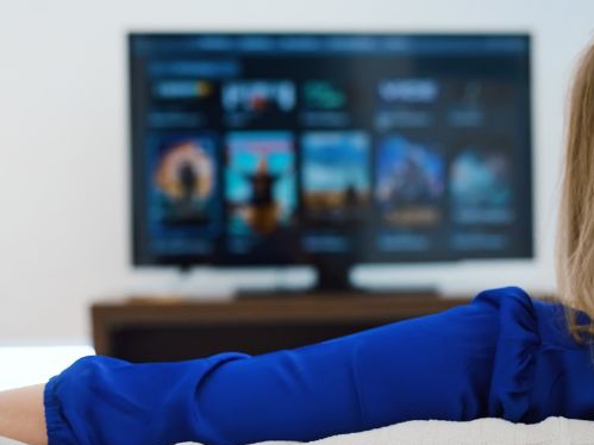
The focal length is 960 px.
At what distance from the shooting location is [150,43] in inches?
134

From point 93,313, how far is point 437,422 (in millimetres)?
2435

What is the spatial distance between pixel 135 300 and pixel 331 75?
1025mm

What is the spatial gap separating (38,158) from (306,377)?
289 cm

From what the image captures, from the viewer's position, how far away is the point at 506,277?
11.8ft

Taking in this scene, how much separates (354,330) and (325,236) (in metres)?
0.37

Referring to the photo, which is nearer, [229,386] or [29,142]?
[229,386]

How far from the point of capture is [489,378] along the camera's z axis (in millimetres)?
888

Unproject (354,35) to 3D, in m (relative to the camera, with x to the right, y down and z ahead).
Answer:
(0.20, -0.66, 3.39)

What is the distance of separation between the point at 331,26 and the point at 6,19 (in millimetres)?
1161

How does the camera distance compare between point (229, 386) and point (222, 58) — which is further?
point (222, 58)

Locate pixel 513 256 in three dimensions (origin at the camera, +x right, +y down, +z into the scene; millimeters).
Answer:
(780, 122, 3419)

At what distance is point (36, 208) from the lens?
360cm

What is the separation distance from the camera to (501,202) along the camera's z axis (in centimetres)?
341

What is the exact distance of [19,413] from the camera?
0.94 m

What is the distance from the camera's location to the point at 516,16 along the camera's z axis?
3568 millimetres

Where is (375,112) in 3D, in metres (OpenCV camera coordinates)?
(0.28, -0.39, 3.39)

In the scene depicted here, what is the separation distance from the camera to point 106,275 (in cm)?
360

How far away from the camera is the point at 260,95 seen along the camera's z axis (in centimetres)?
340

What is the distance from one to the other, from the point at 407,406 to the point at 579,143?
31 centimetres
